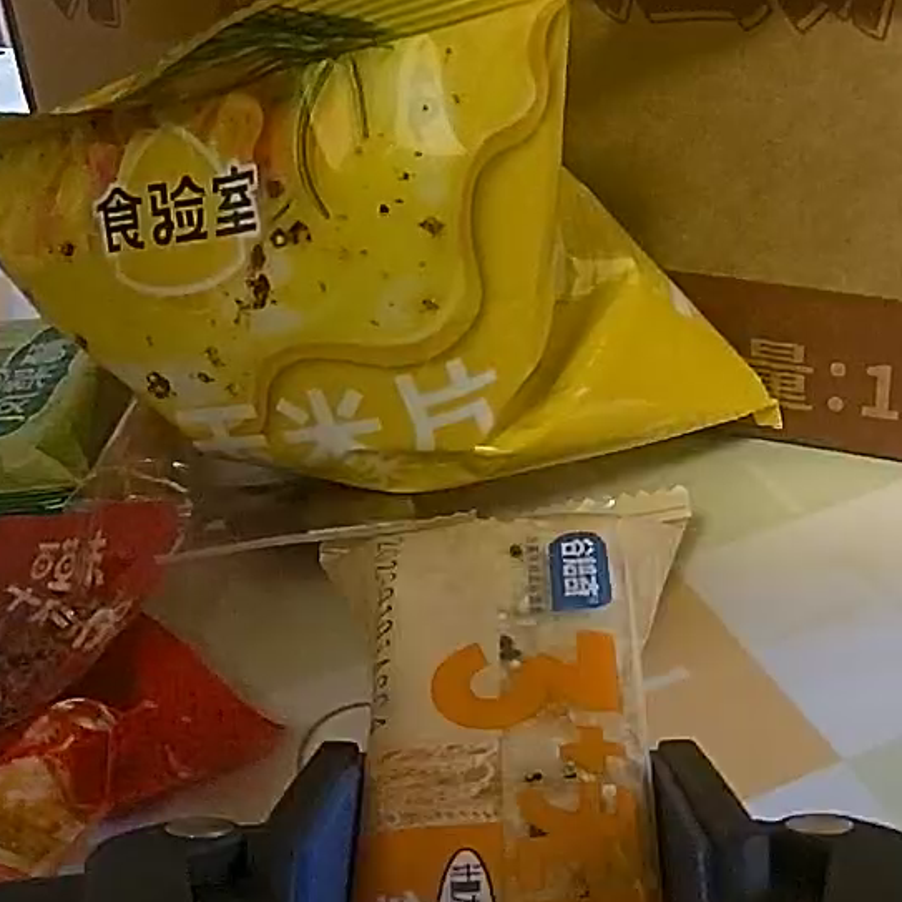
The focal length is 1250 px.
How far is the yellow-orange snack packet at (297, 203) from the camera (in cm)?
18.2
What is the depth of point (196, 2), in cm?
23.5
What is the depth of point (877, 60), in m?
0.19
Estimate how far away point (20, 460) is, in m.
0.25
